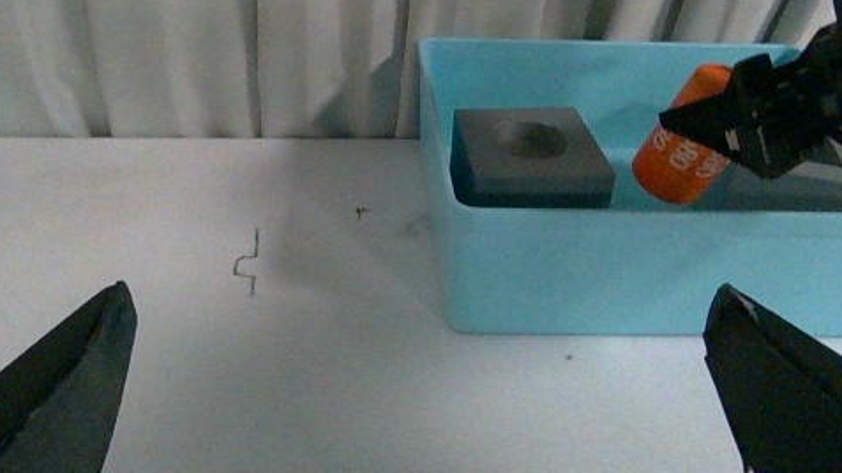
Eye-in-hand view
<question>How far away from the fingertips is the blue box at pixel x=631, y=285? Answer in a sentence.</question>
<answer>The blue box at pixel x=631, y=285 is located 14.0 inches from the end effector's fingertips.</answer>
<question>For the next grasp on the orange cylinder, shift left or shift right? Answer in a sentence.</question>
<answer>To bring the tool in line with the orange cylinder, nudge it right.</answer>
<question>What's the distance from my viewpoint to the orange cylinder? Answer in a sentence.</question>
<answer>The camera's distance to the orange cylinder comes out to 17.1 inches.</answer>
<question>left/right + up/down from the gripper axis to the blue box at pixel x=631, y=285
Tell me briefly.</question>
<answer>Move 6.4 inches right and 8.2 inches down.</answer>
